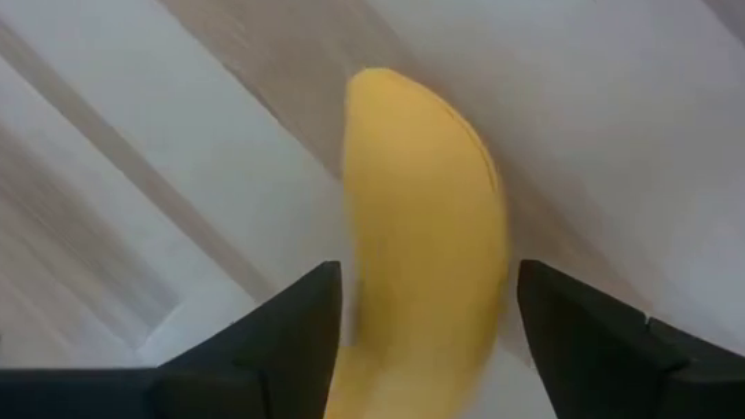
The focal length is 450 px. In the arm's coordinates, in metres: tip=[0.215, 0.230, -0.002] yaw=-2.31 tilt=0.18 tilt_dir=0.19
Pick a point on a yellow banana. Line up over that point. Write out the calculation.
Yellow banana: at (422, 225)
Where the gripper would land: (431, 275)
Error right in the image ≈ -0.002 m
Error up in the image ≈ 0.014 m
Image right, in the arm's axes = (cos(yaw), sin(yaw)) = (cos(-2.31), sin(-2.31)) = (-0.674, -0.739)
Image up, in the arm's axes = (-sin(yaw), cos(yaw)) = (0.739, -0.674)
Move = error right × image right + error up × image up = -0.002 × (-0.674, -0.739) + 0.014 × (0.739, -0.674) = (0.012, -0.008) m
Goal = tip + move = (0.215, 0.230) + (0.012, -0.008) = (0.227, 0.222) m
Length of the move = √(0.012² + (-0.008)²) = 0.014 m
Lined up before moving (within 0.02 m)? 0.014 < 0.02, so yes
